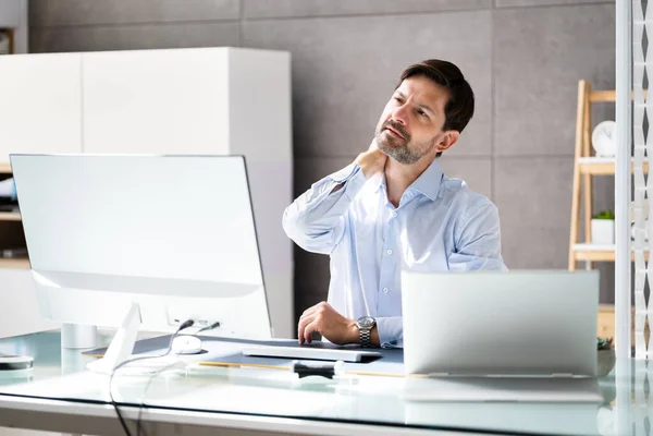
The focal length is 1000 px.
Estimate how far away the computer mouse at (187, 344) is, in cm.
255.3
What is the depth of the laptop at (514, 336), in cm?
199.3
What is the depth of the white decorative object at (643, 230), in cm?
341.0
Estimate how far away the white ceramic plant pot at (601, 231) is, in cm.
453.1
